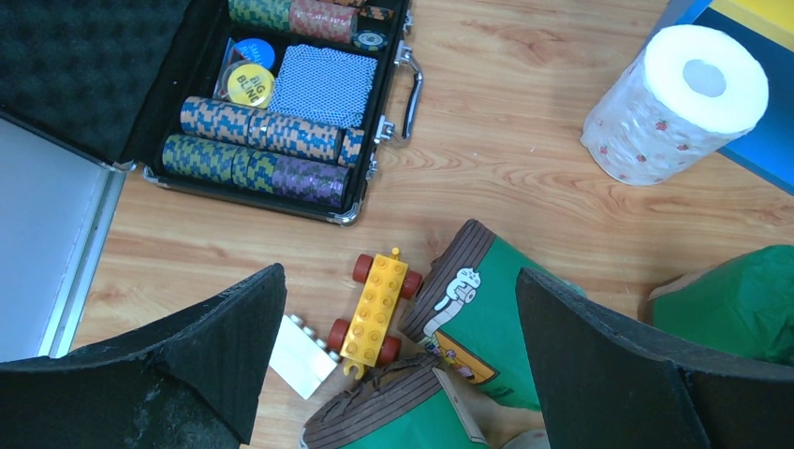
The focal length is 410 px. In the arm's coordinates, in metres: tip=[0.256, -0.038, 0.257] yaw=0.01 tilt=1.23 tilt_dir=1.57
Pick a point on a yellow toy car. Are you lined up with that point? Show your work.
Yellow toy car: at (374, 310)
Spot straight below the gripper: (391, 331)
Error right in the picture ~ -0.016 m
Error up in the picture ~ 0.017 m
Picture right, in the arm's axes = (cos(yaw), sin(yaw)) = (cos(0.01), sin(0.01)) = (1.000, 0.010)
Picture up, in the arm's axes = (-sin(yaw), cos(yaw)) = (-0.010, 1.000)
Move = error right * picture right + error up * picture up = -0.016 * (1.000, 0.010) + 0.017 * (-0.010, 1.000) = (-0.016, 0.017) m
Target = tip + move = (0.256, -0.038) + (-0.016, 0.017) = (0.240, -0.021) m
Length of the move = sqrt((-0.016)**2 + 0.017**2) = 0.023 m
Lined up (within 0.02 m)? 0.023 >= 0.02, so no
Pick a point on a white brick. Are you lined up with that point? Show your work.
White brick: at (302, 355)
Spot straight below the gripper: (391, 331)
Error right in the picture ~ -0.076 m
Error up in the picture ~ -0.023 m
Picture right, in the arm's axes = (cos(yaw), sin(yaw)) = (cos(0.01), sin(0.01)) = (1.000, 0.010)
Picture up, in the arm's axes = (-sin(yaw), cos(yaw)) = (-0.010, 1.000)
Move = error right * picture right + error up * picture up = -0.076 * (1.000, 0.010) + (-0.023) * (-0.010, 1.000) = (-0.076, -0.024) m
Target = tip + move = (0.256, -0.038) + (-0.076, -0.024) = (0.180, -0.062) m
Length of the move = sqrt((-0.076)**2 + (-0.024)**2) = 0.080 m
Lined up (within 0.02 m)? 0.080 >= 0.02, so no
